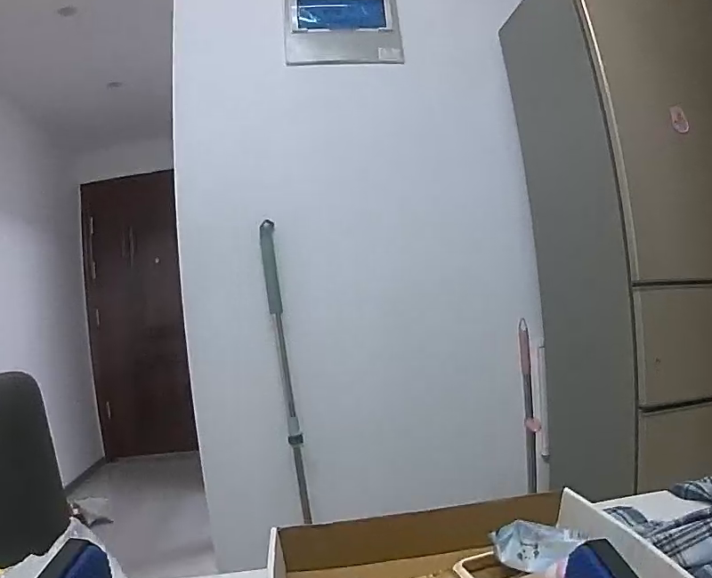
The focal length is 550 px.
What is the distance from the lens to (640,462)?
3.167 feet

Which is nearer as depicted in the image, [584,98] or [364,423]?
[584,98]

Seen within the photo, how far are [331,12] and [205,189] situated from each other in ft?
2.10

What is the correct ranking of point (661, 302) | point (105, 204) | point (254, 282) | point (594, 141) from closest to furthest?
point (661, 302) → point (594, 141) → point (254, 282) → point (105, 204)

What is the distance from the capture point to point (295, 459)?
1311 millimetres

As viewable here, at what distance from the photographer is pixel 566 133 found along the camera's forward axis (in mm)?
1197

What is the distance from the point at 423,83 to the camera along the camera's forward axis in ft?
4.81

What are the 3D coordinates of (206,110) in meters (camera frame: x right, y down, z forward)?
(-0.394, -0.492, 1.388)

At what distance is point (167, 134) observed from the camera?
12.787 feet

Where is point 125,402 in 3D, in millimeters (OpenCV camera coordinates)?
(-1714, 801, 3754)

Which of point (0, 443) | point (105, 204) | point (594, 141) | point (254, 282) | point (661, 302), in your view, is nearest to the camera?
point (0, 443)

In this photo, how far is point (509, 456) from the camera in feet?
4.66

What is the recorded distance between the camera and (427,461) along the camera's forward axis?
138.8cm

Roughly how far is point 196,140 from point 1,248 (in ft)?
6.20

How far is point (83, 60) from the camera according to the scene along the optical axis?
8.247 ft

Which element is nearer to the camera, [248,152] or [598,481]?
[598,481]

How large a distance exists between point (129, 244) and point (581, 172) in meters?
3.46

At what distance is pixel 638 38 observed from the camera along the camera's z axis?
1.00m

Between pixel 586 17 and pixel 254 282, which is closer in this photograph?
pixel 586 17

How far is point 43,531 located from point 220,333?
656 mm

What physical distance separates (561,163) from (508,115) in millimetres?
316

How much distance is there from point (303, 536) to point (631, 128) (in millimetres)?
1007

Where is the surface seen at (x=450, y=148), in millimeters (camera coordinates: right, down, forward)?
(258, -390, 1460)
